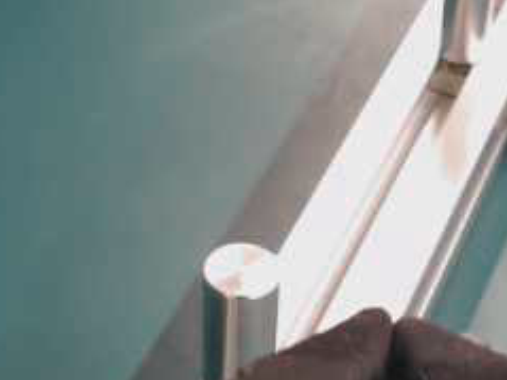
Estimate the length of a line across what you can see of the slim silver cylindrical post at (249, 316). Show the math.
Actual span ≈ 1.1 cm
Endpoints: (205, 315), (277, 318)
Apparent span = √((277 − 205)² + (318 − 315)²) = 72 px
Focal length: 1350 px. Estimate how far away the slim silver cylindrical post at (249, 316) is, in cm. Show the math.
Depth = focal length × actual span / apparent span = 1350 × 1.1 / 72 = 20.6 cm
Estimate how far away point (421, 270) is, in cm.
28.5
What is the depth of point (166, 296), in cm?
30.8
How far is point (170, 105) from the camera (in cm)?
35.2
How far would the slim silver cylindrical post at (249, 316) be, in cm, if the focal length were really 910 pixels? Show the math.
Depth = focal length × actual span / apparent span = 910 × 1.1 / 72 = 13.9 cm
